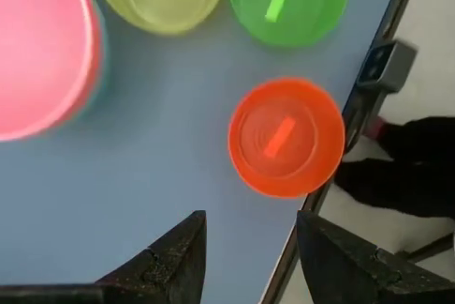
If this photo were rotated a quarter turn anticlockwise, which part would the pink bowl located at x=12, y=55 end up in, bottom or top?

bottom

Cropping away the half of the image with the part of the pink bowl located at x=12, y=55, which half would be kept, left or right?

right

